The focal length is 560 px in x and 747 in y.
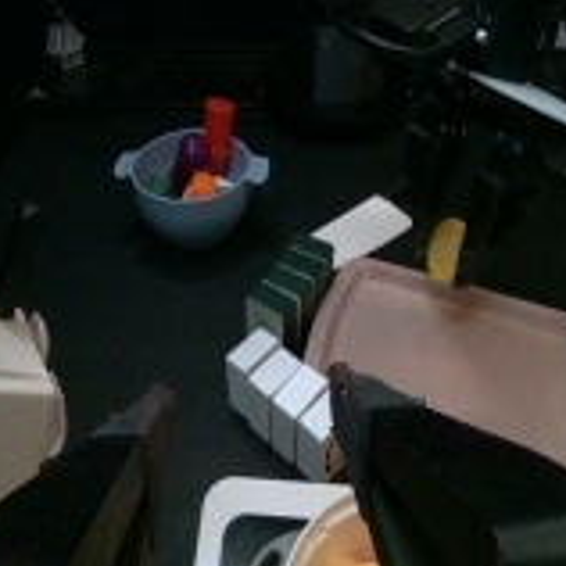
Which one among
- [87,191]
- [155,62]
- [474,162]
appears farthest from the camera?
[155,62]

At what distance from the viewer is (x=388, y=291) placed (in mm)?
521

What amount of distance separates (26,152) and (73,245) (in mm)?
191

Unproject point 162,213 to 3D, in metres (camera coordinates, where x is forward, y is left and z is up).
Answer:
(0.527, 0.114, 0.049)

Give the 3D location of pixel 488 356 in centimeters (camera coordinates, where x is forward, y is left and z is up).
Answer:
(47.0, -16.8, -4.5)

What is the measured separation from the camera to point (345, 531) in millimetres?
276

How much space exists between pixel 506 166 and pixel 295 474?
22.1cm

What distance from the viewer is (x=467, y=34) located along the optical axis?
387 mm

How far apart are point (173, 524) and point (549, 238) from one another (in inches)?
17.08

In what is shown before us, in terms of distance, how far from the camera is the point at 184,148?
0.586m

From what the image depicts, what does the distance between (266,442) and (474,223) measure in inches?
7.77

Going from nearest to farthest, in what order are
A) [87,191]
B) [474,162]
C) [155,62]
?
[474,162] → [87,191] → [155,62]

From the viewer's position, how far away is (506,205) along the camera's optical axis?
1.387 feet

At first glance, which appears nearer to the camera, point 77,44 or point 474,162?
point 474,162

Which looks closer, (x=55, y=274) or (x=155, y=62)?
(x=55, y=274)

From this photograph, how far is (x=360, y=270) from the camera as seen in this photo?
527mm

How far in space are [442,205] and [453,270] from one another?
0.042m

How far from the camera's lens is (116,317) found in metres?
0.500

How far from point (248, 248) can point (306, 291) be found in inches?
4.68

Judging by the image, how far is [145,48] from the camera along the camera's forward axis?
3.001ft

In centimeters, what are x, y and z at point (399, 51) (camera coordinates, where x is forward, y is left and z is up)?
(38.2, -7.6, 11.4)

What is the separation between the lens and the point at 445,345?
0.477 m

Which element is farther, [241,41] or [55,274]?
[241,41]
